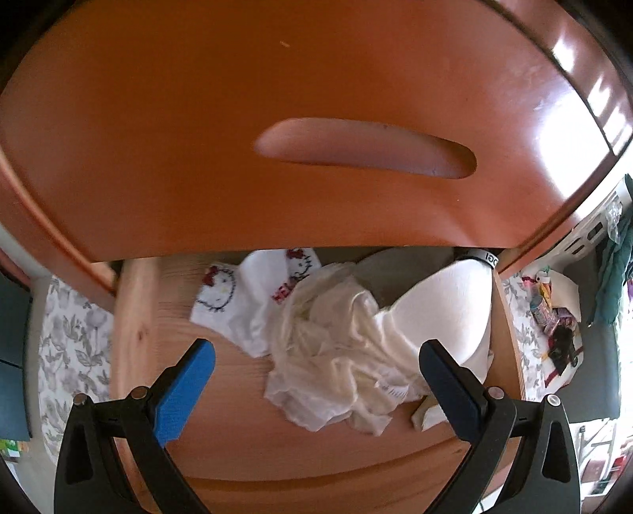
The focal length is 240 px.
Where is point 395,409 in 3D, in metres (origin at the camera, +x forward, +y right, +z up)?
(0.191, 0.074, -0.127)

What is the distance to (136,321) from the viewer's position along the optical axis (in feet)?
0.517

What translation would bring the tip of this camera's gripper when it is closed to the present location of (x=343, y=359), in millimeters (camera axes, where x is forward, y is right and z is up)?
(37, 21, -29)

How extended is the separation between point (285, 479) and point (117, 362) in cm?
16.7

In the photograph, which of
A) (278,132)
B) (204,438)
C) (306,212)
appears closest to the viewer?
(278,132)

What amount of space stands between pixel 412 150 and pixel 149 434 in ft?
0.441

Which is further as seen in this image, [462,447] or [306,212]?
[462,447]

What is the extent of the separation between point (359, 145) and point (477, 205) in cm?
8.7

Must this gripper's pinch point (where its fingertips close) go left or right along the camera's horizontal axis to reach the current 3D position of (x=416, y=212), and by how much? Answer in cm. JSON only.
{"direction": "right", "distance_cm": 5.5}

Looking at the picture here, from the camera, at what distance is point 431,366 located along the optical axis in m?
0.090

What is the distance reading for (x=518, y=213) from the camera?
0.125 metres

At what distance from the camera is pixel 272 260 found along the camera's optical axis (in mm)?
198

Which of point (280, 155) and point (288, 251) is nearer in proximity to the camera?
point (280, 155)

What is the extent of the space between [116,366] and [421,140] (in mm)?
223

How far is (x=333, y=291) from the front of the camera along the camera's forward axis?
0.170 m

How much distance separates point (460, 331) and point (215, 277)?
216 mm

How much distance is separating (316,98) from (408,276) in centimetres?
21.2

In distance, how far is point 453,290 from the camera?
6.15 inches

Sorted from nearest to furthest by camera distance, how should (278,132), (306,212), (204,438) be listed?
1. (278,132)
2. (306,212)
3. (204,438)

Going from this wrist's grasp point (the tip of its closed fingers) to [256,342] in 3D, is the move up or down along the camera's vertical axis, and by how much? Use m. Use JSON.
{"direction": "down", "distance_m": 0.026}

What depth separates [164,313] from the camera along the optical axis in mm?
202

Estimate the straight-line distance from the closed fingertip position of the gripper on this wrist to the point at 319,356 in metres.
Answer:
0.056

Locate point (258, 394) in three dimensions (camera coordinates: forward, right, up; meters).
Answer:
(0.187, -0.049, -0.106)

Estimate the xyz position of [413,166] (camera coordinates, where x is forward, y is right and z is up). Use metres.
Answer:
(0.092, 0.042, 0.045)

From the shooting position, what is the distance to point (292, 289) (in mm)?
197

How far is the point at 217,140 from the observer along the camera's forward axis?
0.229ft

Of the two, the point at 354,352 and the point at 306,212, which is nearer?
the point at 306,212
